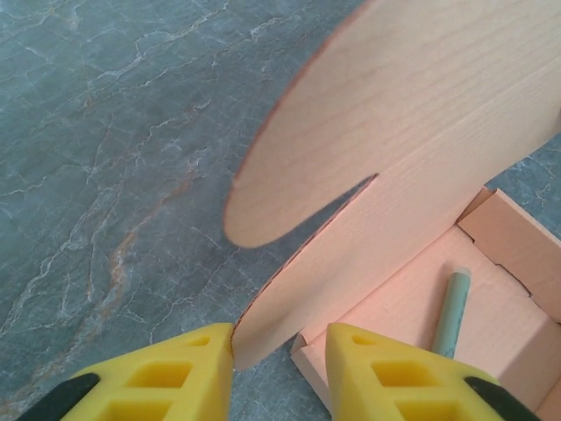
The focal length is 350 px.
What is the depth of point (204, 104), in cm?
24.6
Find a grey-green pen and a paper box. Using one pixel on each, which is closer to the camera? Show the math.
Grey-green pen: pixel (447, 335), depth ≈ 19.3 cm
Paper box: pixel (425, 96), depth ≈ 6.1 cm
Compare the depths: 6.1 < 19.3
Closer to the camera: paper box
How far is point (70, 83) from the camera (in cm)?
23.4
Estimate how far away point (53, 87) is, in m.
0.231
